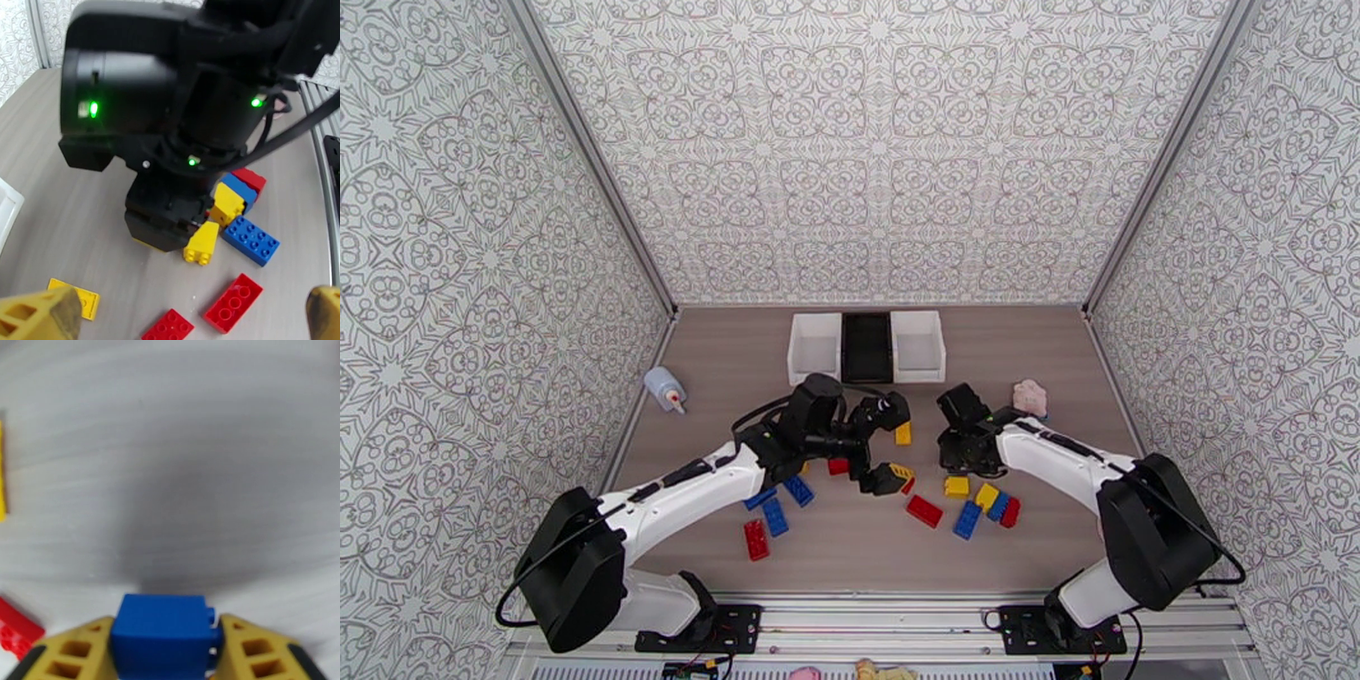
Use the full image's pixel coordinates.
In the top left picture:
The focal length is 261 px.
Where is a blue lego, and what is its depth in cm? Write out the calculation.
Position in the image: (250, 239)
Opposite edges: (241, 252), (259, 227)
Size in the image = √((259 - 241)² + (252 - 227)²) = 31 px
Real size ≈ 3.5 cm
Distance from the camera = focal length × real size / size in the image = 261 × 3.5 / 31 = 29.5 cm
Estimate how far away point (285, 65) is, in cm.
10.4
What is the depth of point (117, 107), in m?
0.106
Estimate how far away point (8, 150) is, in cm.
39.4
